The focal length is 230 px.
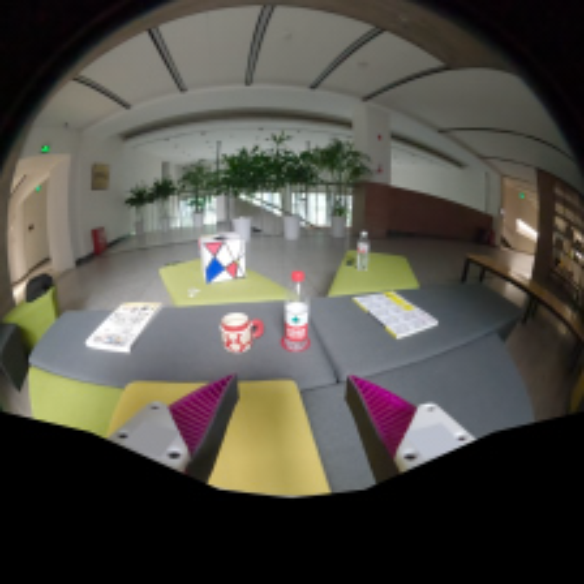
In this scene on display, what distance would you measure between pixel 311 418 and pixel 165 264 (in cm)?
302.2

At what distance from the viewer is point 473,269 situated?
3131 mm

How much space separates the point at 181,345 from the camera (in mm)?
644

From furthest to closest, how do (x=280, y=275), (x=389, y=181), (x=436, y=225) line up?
1. (x=436, y=225)
2. (x=389, y=181)
3. (x=280, y=275)

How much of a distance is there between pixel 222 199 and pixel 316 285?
13.291 feet

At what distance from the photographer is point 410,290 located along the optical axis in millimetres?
1074

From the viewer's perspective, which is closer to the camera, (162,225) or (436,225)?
(436,225)

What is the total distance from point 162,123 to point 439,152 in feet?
28.148

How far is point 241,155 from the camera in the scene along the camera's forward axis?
10.589 ft

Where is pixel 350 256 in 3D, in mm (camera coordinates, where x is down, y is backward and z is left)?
(-250, -1609, -422)

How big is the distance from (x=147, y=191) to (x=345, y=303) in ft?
21.335

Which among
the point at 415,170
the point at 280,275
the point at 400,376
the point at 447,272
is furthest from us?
the point at 415,170

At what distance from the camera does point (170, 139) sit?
500.8 cm

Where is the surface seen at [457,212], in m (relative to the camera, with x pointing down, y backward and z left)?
(-2.251, -4.925, -4.717)

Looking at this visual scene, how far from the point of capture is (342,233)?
14.149 ft

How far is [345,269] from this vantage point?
134.0cm

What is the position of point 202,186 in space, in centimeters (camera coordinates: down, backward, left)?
(-279.5, -528.4, 241.1)

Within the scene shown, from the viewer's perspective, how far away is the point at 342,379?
54.8cm

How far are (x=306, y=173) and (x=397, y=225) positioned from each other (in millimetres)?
2516

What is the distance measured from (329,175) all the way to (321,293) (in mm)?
3077

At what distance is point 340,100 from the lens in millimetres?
3366

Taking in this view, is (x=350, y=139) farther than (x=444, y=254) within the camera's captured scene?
Yes
